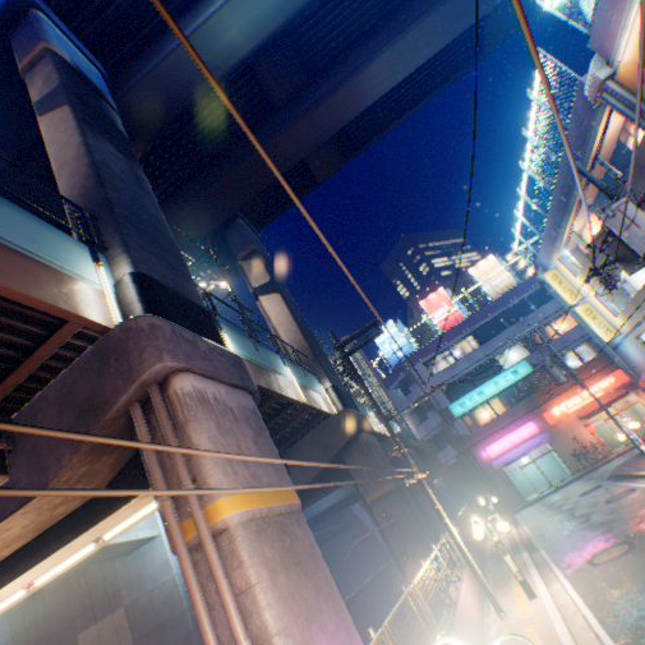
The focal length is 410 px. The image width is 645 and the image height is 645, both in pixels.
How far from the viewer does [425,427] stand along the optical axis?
1494 inches

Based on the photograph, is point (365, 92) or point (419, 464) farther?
point (419, 464)

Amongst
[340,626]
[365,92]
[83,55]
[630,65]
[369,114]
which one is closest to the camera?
[340,626]

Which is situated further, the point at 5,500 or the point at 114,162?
the point at 114,162

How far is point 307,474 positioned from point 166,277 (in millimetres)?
13182

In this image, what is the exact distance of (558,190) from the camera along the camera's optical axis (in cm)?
2029

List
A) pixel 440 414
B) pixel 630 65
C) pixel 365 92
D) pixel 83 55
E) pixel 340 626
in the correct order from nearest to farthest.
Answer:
pixel 340 626 < pixel 630 65 < pixel 83 55 < pixel 365 92 < pixel 440 414

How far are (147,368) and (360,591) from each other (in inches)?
1494

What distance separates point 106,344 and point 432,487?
29.2m

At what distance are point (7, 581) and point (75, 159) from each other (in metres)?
11.2

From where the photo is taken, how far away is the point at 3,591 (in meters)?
9.46

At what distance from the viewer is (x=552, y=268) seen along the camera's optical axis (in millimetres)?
25288

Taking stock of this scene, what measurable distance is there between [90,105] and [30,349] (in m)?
10.4

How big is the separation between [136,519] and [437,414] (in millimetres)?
31420

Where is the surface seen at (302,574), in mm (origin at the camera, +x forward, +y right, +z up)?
(7612, -397, -4953)

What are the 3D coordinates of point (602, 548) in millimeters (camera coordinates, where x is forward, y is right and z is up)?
(12164, 8695, -7055)

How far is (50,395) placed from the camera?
8635mm

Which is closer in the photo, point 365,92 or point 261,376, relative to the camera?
point 261,376

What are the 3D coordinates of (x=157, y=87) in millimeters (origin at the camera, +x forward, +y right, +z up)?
(19836, -7597, 10718)

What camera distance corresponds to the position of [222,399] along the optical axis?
9.27 m

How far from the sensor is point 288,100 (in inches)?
975

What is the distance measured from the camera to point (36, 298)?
7236 mm

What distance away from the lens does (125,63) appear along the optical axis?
1999cm
